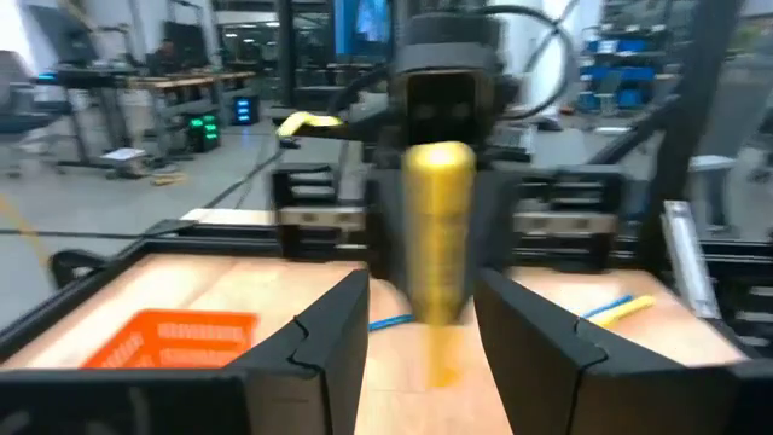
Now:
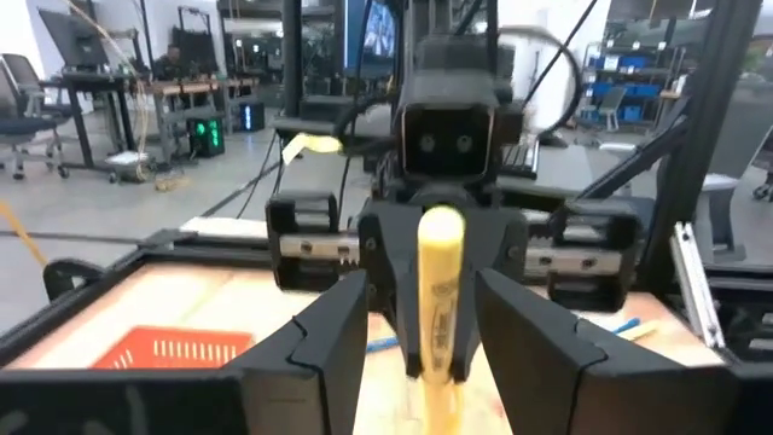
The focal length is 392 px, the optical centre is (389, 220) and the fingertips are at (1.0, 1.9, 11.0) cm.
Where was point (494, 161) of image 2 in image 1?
[489, 130]
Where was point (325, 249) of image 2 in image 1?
[326, 218]
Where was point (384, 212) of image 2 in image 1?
[384, 177]
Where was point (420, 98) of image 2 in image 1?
[417, 66]
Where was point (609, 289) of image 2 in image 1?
[597, 254]
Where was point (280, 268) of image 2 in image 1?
[283, 237]
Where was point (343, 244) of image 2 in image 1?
[344, 212]
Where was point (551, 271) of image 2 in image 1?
[545, 234]
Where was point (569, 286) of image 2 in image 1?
[563, 251]
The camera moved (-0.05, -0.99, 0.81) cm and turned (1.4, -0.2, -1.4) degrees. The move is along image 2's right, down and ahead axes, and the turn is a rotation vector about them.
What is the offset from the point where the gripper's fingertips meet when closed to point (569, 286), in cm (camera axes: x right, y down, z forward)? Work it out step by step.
Match in image 1: (563, 251)
Lens distortion: small, but the point shifts too little to triangulate reliably
Depth ≈ 20.7 cm
Right of the camera = (x - centre x) * depth / focal length = (569 - 389) * 20.7 / 392 = 9.5 cm
Down from the camera = (y - centre y) * depth / focal length = (286 - 220) * 20.7 / 392 = 3.5 cm
Offset = (right, down, depth) - fingertips = (9.5, 3.5, 20.7) - (1.0, 1.9, 11.0) = (8.5, 1.6, 9.7) cm
Between the fingers? no
